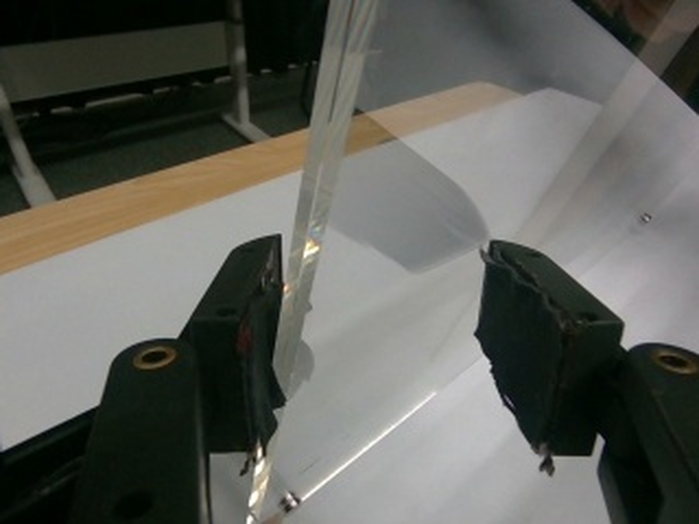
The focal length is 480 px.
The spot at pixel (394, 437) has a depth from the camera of 205 mm.
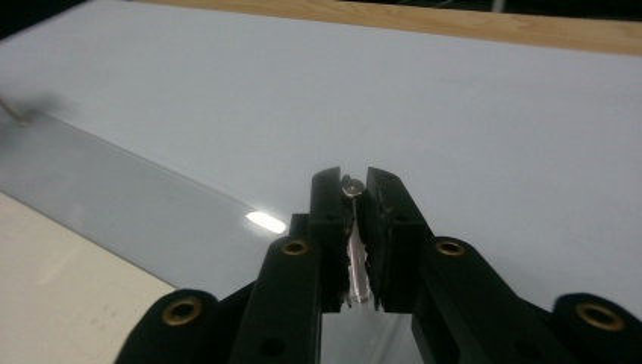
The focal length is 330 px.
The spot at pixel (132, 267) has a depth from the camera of 164 mm.
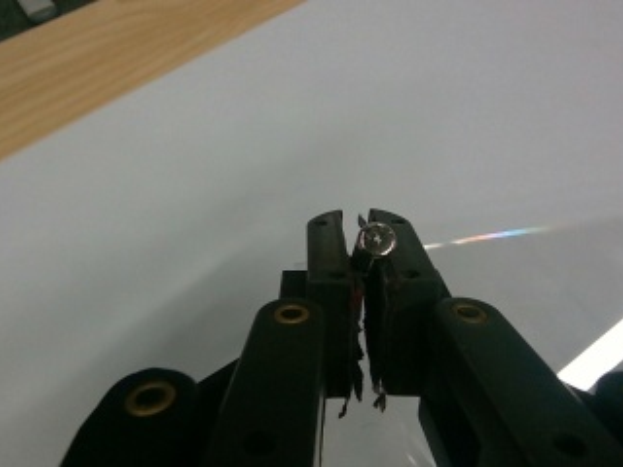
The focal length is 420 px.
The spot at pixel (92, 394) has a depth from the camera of 157 mm.
